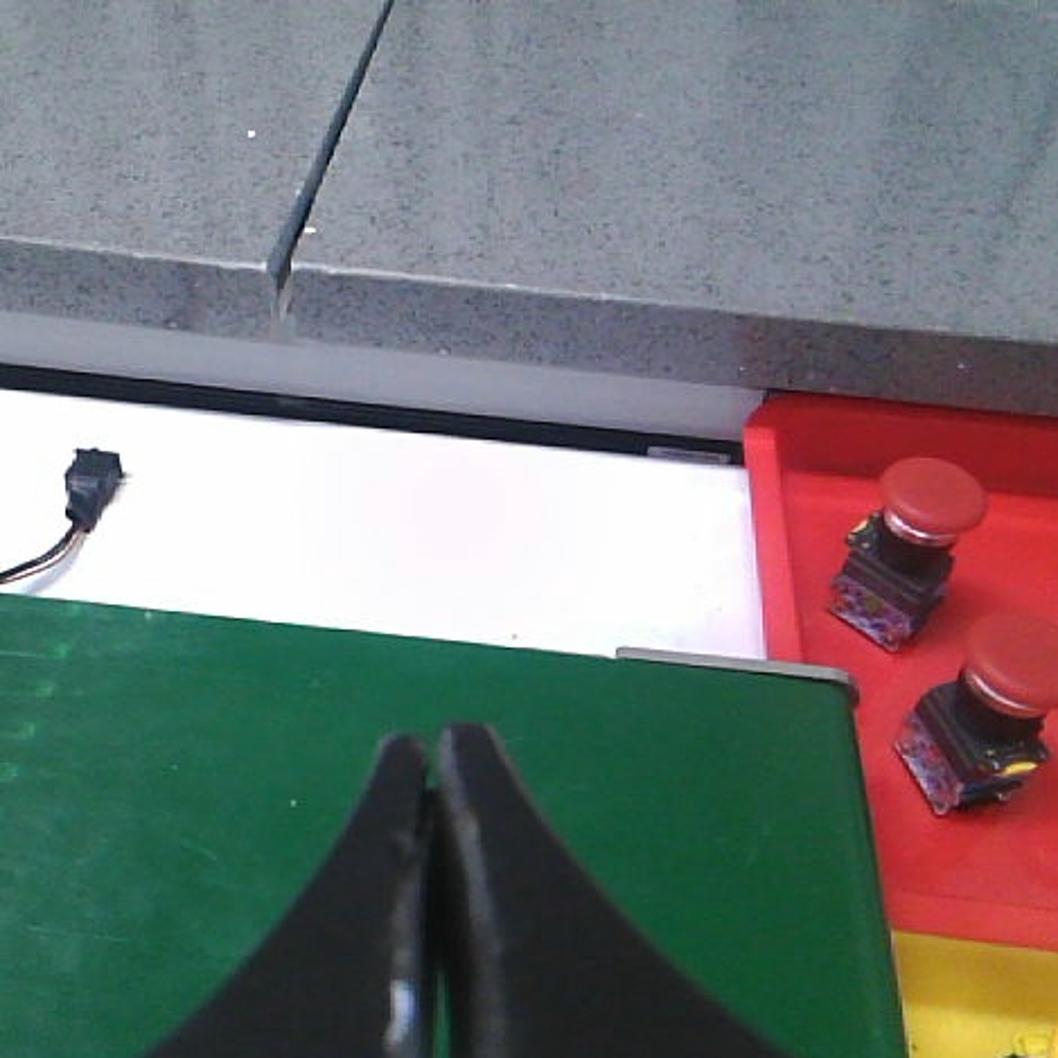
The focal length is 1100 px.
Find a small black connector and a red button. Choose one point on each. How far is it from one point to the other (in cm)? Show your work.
Small black connector: pixel (95, 474), depth: about 49.1 cm
Red button: pixel (1027, 671), depth: about 35.1 cm
Gap in the image plane: about 34.5 cm
Depth gap = 49.1 - 35.1 = 14.0 cm
Distance = sqrt(gap in the image plane^2 + depth gap^2) = sqrt(34.5^2 + 14.0^2) = 37.2 cm
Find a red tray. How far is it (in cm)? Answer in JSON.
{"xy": [1043, 869], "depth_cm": 38.4}
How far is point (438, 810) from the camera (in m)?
0.095
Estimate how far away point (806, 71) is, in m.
0.601
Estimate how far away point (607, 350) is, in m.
0.474
